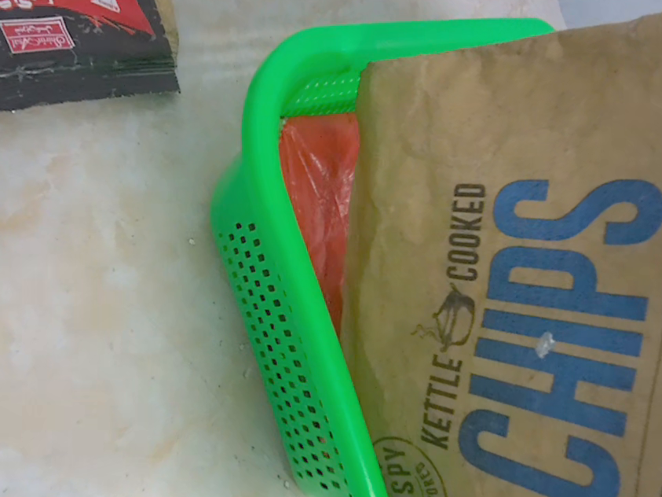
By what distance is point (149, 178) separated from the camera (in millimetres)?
272

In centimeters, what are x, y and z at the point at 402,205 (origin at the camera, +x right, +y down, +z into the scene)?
(2.8, -1.8, 24.7)

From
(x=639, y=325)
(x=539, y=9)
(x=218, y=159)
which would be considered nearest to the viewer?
(x=639, y=325)

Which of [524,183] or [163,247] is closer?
[524,183]

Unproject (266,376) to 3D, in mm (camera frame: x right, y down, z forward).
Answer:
(-38, 65, 288)

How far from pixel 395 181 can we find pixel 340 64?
0.061m

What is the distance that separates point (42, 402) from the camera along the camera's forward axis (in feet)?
0.699

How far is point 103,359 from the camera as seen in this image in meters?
0.237

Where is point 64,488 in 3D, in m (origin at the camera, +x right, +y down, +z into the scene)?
(-0.119, 0.100, 0.214)

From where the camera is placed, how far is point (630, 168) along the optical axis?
20.7cm

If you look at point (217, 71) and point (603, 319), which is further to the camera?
point (217, 71)

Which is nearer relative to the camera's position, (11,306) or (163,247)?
(11,306)

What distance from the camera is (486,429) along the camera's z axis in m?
0.221

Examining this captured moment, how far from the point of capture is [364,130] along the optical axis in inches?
10.27

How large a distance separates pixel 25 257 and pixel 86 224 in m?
0.034

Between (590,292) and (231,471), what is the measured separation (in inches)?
7.34

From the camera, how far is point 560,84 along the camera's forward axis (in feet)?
0.735

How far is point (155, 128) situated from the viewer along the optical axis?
28.0 centimetres

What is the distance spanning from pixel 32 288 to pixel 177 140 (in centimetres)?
11.5

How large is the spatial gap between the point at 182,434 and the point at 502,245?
17.1cm

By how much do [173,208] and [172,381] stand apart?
8.7 centimetres

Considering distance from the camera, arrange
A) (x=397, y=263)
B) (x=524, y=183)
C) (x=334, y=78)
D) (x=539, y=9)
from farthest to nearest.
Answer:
(x=539, y=9), (x=334, y=78), (x=397, y=263), (x=524, y=183)

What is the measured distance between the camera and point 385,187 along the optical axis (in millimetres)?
251
